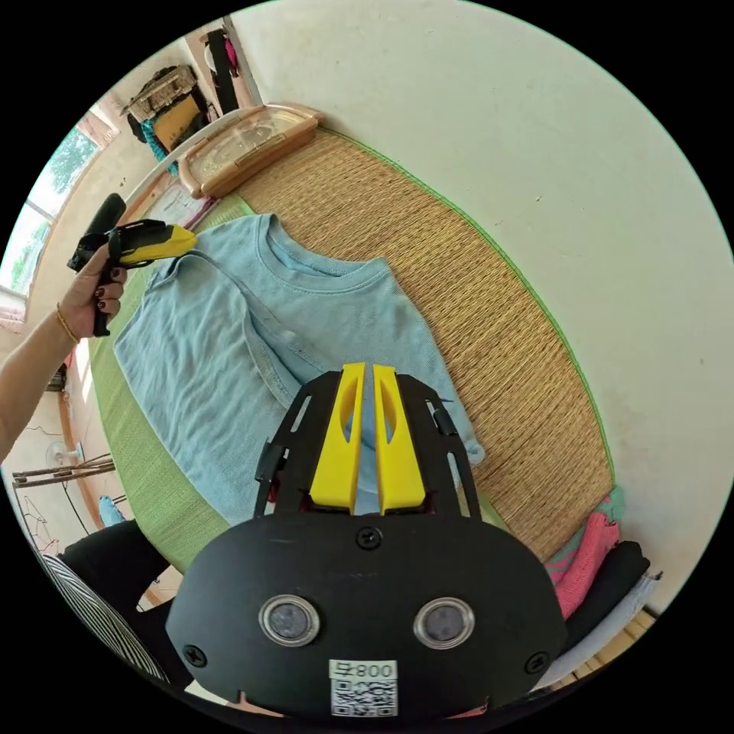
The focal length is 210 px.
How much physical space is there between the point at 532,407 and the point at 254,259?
574 mm

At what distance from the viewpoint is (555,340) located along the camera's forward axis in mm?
311

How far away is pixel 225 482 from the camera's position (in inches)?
11.38

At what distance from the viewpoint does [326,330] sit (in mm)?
327

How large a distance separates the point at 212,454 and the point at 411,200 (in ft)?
1.957

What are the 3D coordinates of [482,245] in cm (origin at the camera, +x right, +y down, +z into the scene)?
(20.9, -23.7, 32.3)

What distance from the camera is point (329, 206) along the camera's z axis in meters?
0.343

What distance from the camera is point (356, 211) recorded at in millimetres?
340

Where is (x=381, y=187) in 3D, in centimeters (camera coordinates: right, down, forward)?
(2.2, -37.8, 33.9)

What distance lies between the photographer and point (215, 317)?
320mm

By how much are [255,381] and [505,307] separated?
17.15 inches

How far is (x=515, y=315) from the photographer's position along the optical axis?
31.8cm

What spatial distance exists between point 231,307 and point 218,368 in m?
0.110

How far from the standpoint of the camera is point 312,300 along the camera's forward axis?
32.9cm

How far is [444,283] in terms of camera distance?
32.7 cm

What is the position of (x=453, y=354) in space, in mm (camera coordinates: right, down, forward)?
(131, -30, 324)

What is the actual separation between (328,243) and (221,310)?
0.229m

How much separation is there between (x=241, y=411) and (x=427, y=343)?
31.1 cm
